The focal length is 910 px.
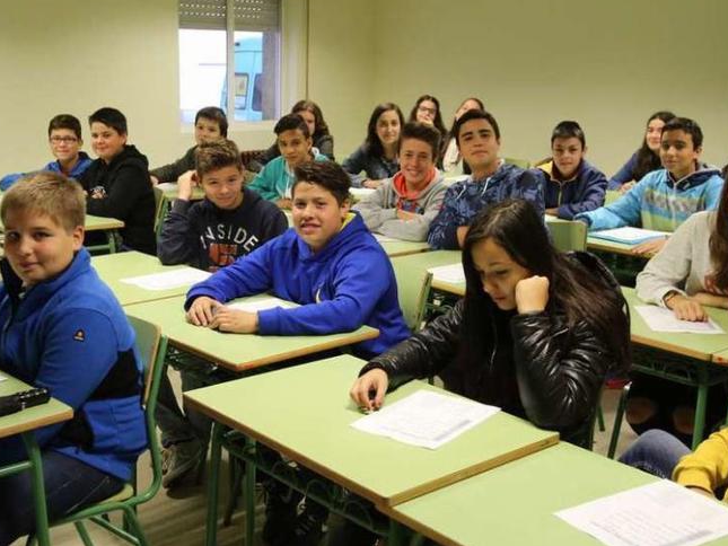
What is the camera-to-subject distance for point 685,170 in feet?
15.6

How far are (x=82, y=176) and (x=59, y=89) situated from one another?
292 cm

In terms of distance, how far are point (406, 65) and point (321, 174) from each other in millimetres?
7319

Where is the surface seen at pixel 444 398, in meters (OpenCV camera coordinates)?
(0.20, 0.31, 2.21)

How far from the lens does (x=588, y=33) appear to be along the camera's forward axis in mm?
8338

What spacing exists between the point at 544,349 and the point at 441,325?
0.43 meters

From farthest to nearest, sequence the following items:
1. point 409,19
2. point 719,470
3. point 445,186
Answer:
1. point 409,19
2. point 445,186
3. point 719,470

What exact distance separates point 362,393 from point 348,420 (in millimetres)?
94

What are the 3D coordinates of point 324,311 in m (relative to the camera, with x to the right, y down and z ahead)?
(-0.12, 0.12, 2.79)

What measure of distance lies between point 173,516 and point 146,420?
2.99ft

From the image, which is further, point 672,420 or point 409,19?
point 409,19

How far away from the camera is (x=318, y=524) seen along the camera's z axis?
2.86 metres

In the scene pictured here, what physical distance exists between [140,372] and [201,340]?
0.46 metres

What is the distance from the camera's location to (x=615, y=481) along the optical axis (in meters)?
1.78

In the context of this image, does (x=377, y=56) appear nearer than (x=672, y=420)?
No

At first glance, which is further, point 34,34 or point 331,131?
point 331,131

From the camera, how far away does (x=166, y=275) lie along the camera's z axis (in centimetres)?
361

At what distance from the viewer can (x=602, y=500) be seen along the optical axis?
66.5 inches

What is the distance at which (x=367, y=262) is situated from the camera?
9.65 feet

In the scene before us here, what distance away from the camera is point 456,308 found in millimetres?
2432

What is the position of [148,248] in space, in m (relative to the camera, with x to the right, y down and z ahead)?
(-1.22, -0.14, 5.14)

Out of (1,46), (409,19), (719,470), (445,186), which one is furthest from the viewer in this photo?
(409,19)

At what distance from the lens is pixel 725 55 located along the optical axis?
743 centimetres
